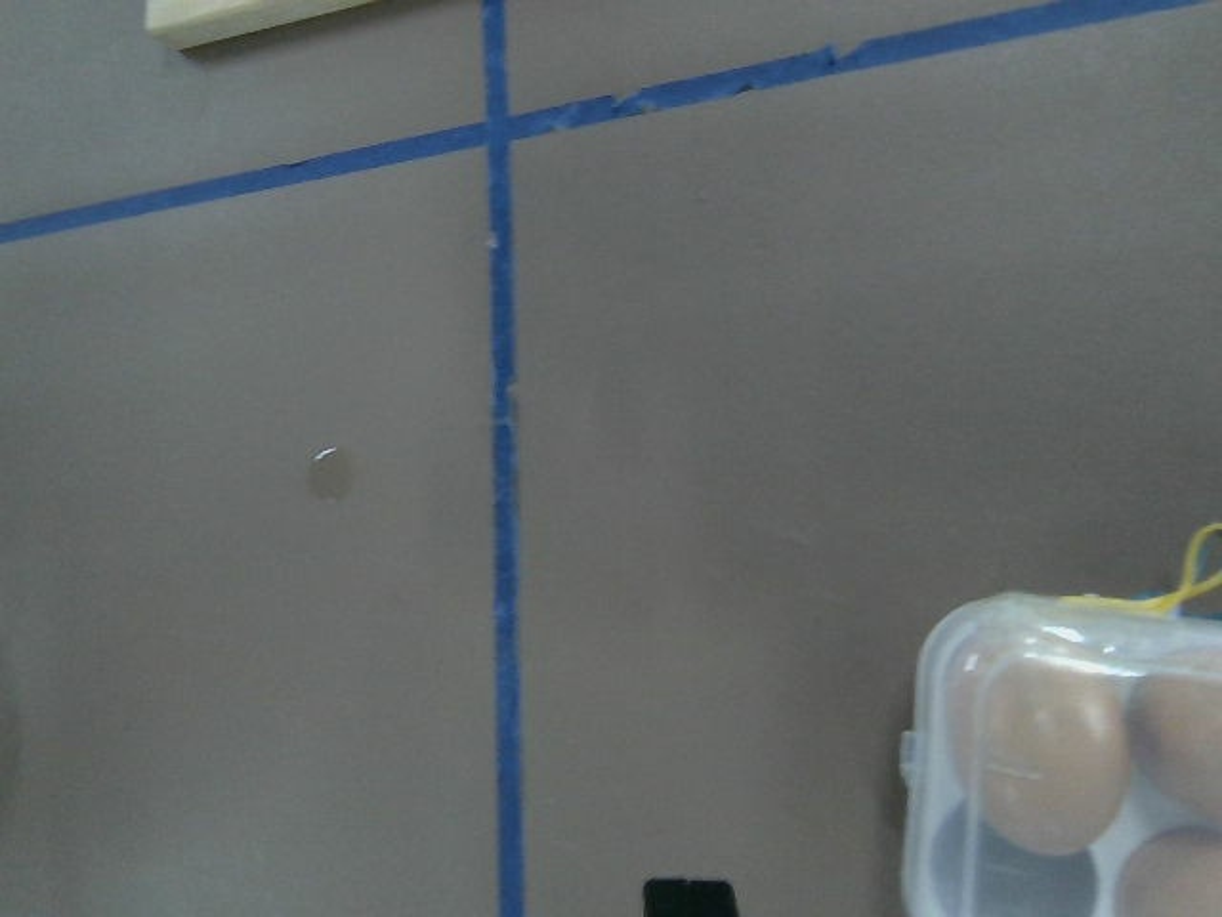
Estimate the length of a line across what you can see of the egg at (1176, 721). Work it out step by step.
Actual size ≈ 3.5 cm
Edge pixels: (1176, 656), (1176, 797)
Size in the image = 797 - 656 = 141 px
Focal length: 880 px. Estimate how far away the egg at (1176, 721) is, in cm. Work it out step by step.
Depth = focal length * actual size / size in the image = 880 * 3.5 / 141 = 21.8 cm
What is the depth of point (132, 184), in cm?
41.2
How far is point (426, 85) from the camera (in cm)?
36.5
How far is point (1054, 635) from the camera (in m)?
0.247
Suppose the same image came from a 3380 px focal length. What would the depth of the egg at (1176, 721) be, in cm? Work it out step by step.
Depth = focal length * actual size / size in the image = 3380 * 3.5 / 141 = 83.9 cm
